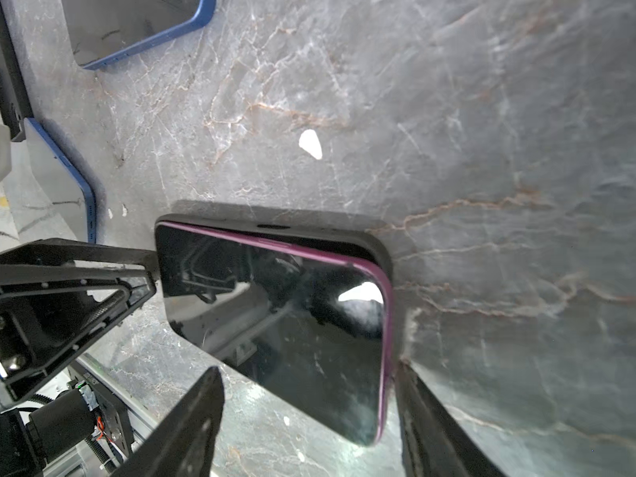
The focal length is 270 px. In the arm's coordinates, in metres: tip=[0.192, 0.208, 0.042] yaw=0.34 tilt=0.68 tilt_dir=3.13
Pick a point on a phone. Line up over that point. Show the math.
Phone: pixel (277, 321)
Going straight down, the gripper lands at: (331, 352)
Error right in the picture ≈ -0.028 m
Error up in the picture ≈ 0.004 m
Picture right, in the arm's axes = (cos(yaw), sin(yaw)) = (cos(0.34), sin(0.34)) = (0.943, 0.333)
Picture up, in the arm's axes = (-sin(yaw), cos(yaw)) = (-0.333, 0.943)
Move = error right × picture right + error up × picture up = -0.028 × (0.943, 0.333) + 0.004 × (-0.333, 0.943) = (-0.028, -0.006) m
New position = tip + move = (0.192, 0.208) + (-0.028, -0.006) = (0.164, 0.202) m
Length of the move = √((-0.028)² + (-0.006)²) = 0.029 m
Already lined up (within 0.02 m)? 0.029 ≥ 0.02, so no
